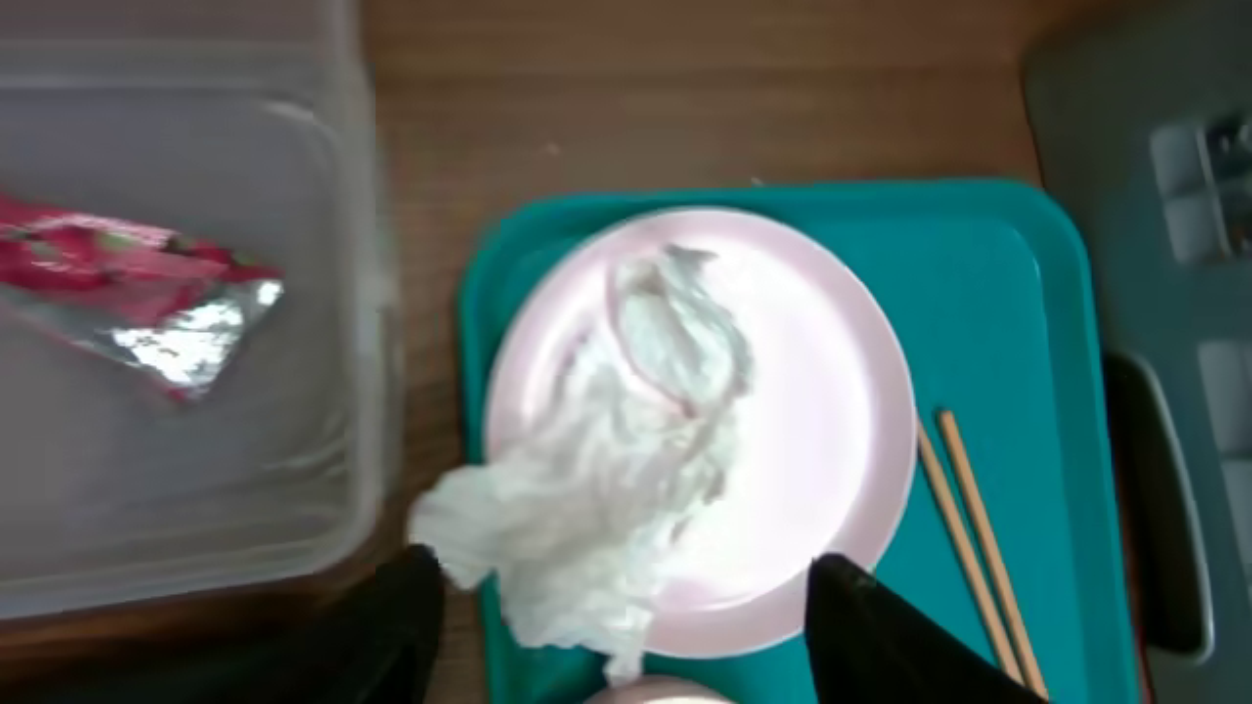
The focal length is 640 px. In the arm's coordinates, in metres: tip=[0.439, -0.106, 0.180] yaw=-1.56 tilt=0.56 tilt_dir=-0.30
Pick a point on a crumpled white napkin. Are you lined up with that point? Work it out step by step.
Crumpled white napkin: at (617, 460)
Spot straight below the gripper: (545, 467)
Error right in the picture ≈ 0.030 m
Error up in the picture ≈ 0.003 m
Picture right, in the arm's axes = (cos(yaw), sin(yaw)) = (cos(-1.56), sin(-1.56)) = (0.011, -1.000)
Picture up, in the arm's axes = (-sin(yaw), cos(yaw)) = (1.000, 0.011)
Move = error right × picture right + error up × picture up = 0.030 × (0.011, -1.000) + 0.003 × (1.000, 0.011) = (0.003, -0.030) m
New position = tip + move = (0.439, -0.106) + (0.003, -0.030) = (0.442, -0.136) m
Distance to move = √(0.003² + (-0.030)²) = 0.030 m
Lined up (within 0.02 m)? 0.030 ≥ 0.02, so no
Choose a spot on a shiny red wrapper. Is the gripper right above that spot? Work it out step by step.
Shiny red wrapper: at (135, 294)
Spot straight below the gripper: (545, 467)
Error right in the picture ≈ -0.149 m
Error up in the picture ≈ 0.064 m
Picture right, in the arm's axes = (cos(yaw), sin(yaw)) = (cos(-1.56), sin(-1.56)) = (0.011, -1.000)
Picture up, in the arm's axes = (-sin(yaw), cos(yaw)) = (1.000, 0.011)
Move = error right × picture right + error up × picture up = -0.149 × (0.011, -1.000) + 0.064 × (1.000, 0.011) = (0.062, 0.150) m
New position = tip + move = (0.439, -0.106) + (0.062, 0.150) = (0.501, 0.044) m
Distance to move = √(0.062² + 0.150²) = 0.162 m
Lined up (within 0.02 m)? 0.162 ≥ 0.02, so no
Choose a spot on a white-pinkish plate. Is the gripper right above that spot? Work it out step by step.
White-pinkish plate: at (832, 372)
Spot straight below the gripper: (545, 467)
Error right in the picture ≈ 0.130 m
Error up in the picture ≈ 0.042 m
Picture right, in the arm's axes = (cos(yaw), sin(yaw)) = (cos(-1.56), sin(-1.56)) = (0.011, -1.000)
Picture up, in the arm's axes = (-sin(yaw), cos(yaw)) = (1.000, 0.011)
Move = error right × picture right + error up × picture up = 0.130 × (0.011, -1.000) + 0.042 × (1.000, 0.011) = (0.043, -0.130) m
New position = tip + move = (0.439, -0.106) + (0.043, -0.130) = (0.482, -0.236) m
Distance to move = √(0.043² + (-0.130)²) = 0.137 m
Lined up (within 0.02 m)? 0.137 ≥ 0.02, so no
